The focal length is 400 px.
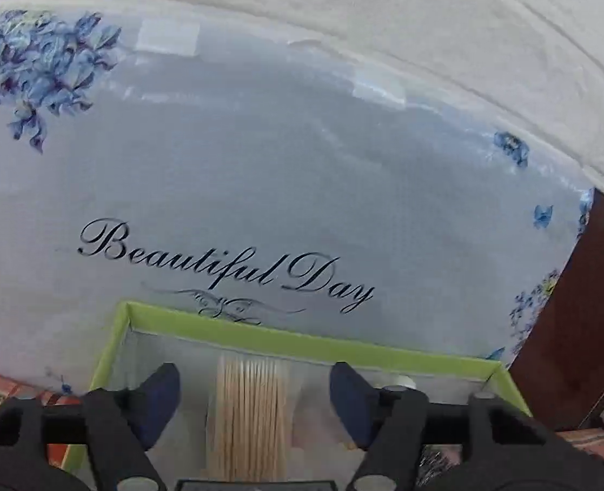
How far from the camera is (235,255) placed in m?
0.217

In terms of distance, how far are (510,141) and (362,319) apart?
145mm

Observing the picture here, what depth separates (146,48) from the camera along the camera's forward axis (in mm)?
165

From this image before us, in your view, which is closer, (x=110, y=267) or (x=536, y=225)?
(x=110, y=267)

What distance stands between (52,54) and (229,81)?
0.092 m

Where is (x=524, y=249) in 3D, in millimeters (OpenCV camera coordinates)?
(153, 0, 245)

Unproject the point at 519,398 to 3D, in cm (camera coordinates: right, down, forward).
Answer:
(15.9, 10.5, 24.3)

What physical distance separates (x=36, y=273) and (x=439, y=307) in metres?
0.256

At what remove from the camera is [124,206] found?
0.195 m

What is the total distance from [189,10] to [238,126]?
0.234 feet

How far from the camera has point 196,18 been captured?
0.575 feet

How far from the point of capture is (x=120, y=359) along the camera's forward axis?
20.0cm

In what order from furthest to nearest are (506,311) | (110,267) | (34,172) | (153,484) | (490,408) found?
(506,311), (110,267), (34,172), (490,408), (153,484)

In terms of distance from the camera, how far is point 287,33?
7.47 inches

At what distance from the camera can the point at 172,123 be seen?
7.17 inches

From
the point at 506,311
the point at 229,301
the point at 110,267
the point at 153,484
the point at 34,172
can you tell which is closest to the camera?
the point at 153,484

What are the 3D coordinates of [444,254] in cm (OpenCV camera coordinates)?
(8.8, 0.5, 23.6)

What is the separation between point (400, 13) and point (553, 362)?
31.2cm

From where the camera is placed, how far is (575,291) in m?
0.272

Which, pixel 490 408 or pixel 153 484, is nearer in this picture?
pixel 153 484

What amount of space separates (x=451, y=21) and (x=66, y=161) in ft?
0.748

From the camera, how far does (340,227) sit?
0.718ft
